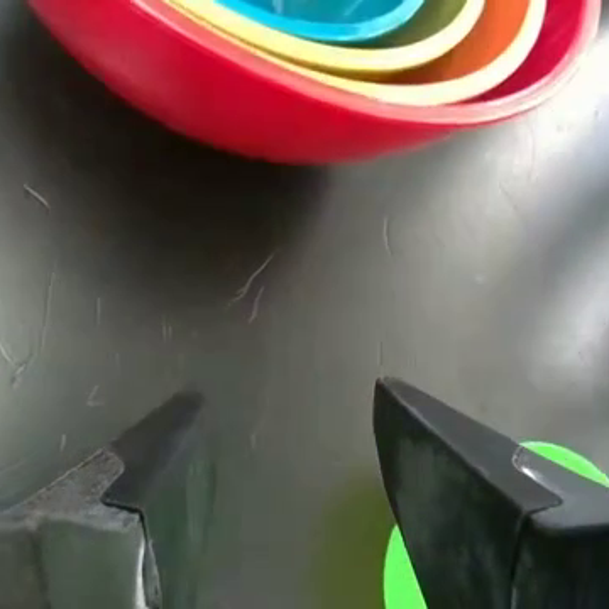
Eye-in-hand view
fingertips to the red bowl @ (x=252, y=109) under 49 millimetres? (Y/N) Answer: N
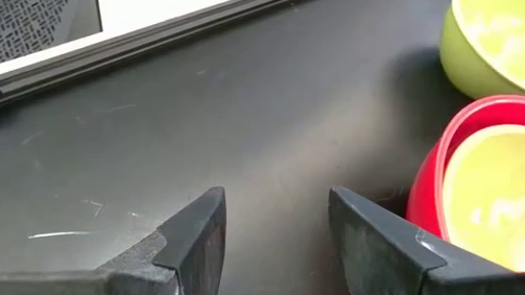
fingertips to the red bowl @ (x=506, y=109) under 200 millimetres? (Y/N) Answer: N
